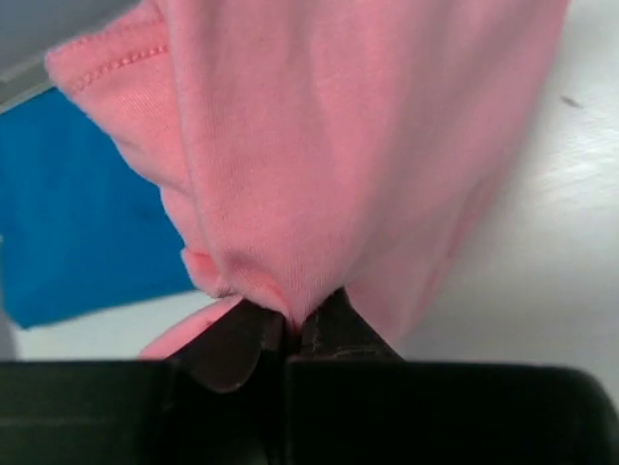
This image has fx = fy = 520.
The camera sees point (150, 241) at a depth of 39.3 cm.
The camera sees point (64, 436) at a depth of 3.3 cm.
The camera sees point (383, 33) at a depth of 12.0 cm.
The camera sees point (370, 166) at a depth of 12.1 cm.
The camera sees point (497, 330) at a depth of 32.4 cm.
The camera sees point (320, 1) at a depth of 11.3 cm.
